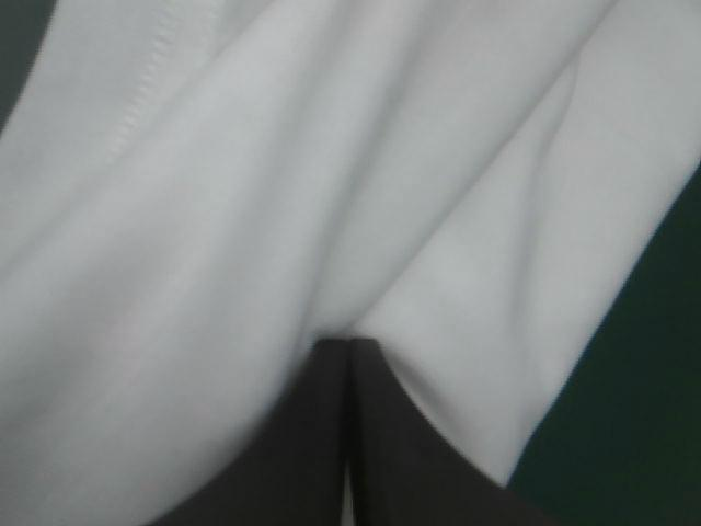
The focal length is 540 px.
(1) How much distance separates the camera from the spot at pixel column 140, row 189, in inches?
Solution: Roughly 3.9 inches
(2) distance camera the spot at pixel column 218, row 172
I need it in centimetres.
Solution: Roughly 10.3 centimetres
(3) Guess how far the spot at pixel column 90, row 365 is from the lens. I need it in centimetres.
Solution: Roughly 9.7 centimetres
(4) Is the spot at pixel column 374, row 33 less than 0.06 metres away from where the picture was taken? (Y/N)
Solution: N
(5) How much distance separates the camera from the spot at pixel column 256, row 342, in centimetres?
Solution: Roughly 10.5 centimetres
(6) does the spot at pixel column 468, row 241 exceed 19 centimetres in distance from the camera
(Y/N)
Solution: N
